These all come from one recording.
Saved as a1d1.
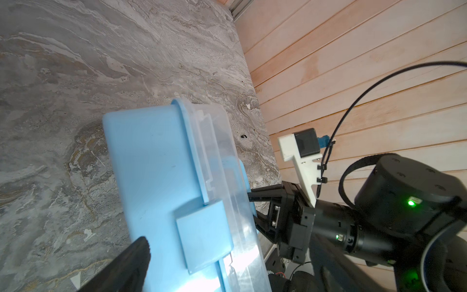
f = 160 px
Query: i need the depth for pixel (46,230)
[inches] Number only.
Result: 7.5
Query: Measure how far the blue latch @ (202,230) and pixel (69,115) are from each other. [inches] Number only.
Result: 9.3
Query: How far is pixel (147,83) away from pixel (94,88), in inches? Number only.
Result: 3.3
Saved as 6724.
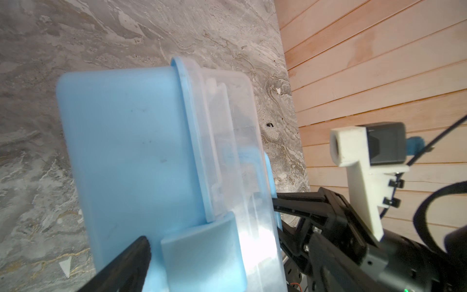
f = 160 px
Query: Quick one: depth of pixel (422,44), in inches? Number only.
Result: 13.8
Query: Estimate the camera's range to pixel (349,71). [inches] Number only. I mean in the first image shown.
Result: 18.2
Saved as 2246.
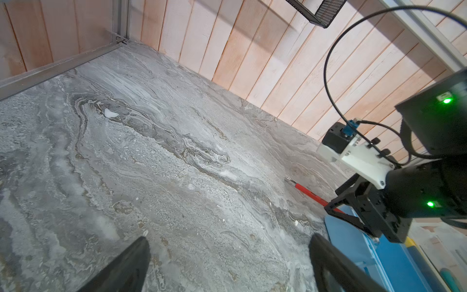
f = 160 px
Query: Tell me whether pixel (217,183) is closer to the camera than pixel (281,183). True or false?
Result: true
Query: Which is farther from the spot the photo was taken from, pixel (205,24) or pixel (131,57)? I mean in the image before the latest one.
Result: pixel (205,24)
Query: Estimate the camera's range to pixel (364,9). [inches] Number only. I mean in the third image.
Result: 17.2
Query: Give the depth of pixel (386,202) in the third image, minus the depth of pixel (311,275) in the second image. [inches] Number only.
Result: 2.4
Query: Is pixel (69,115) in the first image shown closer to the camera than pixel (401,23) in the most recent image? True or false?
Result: true
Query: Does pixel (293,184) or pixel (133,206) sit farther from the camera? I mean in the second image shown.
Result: pixel (293,184)
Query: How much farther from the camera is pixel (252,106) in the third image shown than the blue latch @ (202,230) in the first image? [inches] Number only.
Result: 15.9
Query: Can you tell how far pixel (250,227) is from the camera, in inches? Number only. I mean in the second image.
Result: 5.2
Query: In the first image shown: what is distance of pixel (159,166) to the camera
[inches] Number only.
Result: 6.1
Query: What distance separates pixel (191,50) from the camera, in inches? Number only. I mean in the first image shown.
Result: 15.9
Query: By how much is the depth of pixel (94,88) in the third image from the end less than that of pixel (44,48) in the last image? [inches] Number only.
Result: 2.8
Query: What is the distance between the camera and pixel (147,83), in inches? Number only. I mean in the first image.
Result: 12.2
